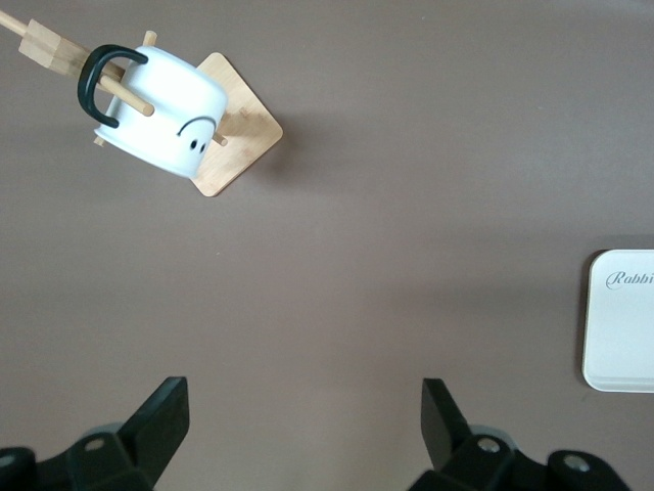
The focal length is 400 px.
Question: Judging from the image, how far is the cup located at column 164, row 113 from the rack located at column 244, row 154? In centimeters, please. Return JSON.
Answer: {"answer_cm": 30.4}

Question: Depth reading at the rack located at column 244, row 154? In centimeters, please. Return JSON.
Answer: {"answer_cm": 60.5}

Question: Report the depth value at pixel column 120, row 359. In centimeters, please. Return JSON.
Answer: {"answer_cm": 68.1}

